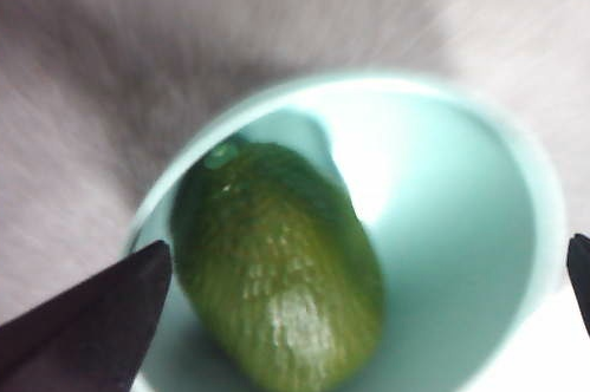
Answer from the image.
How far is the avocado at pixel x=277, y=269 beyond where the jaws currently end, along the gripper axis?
about 0.4 inches
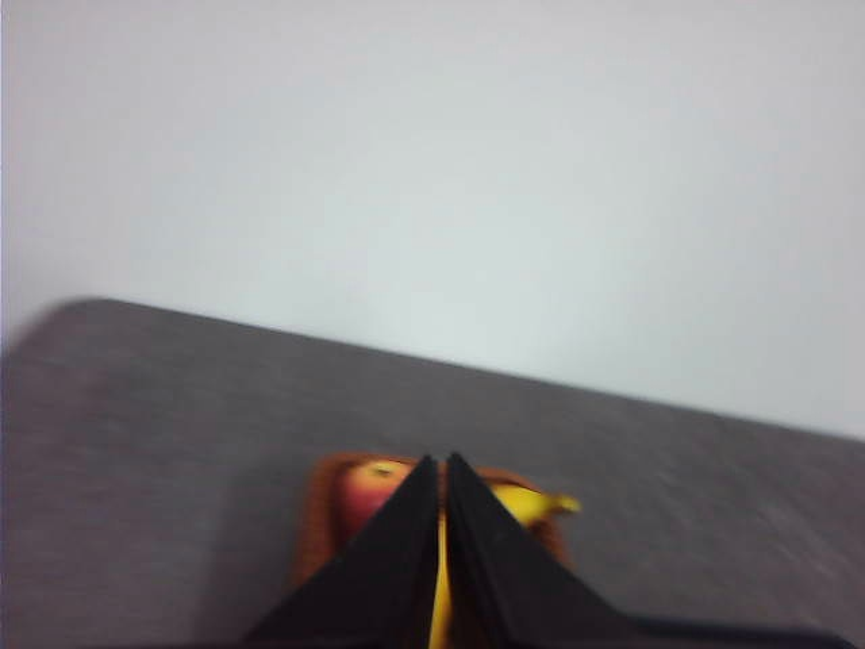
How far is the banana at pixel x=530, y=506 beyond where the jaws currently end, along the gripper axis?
about 12.1 inches
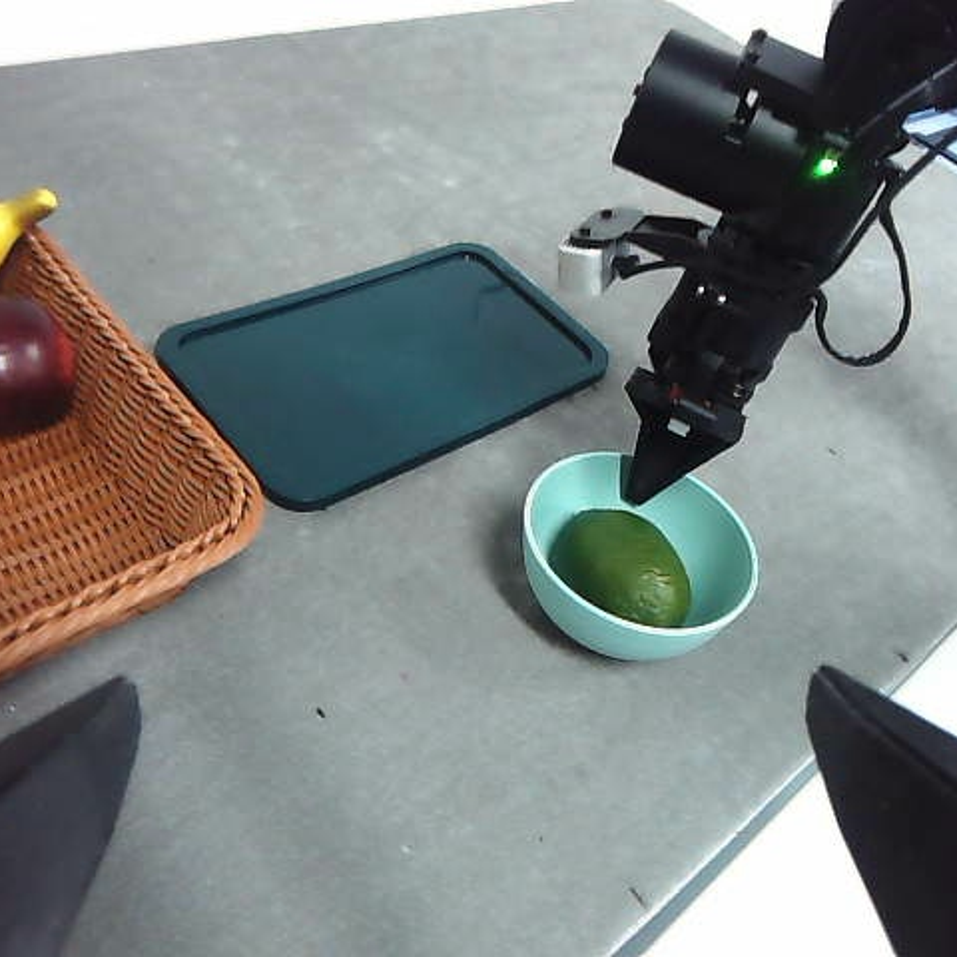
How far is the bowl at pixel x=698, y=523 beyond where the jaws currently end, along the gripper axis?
about 13.5 inches
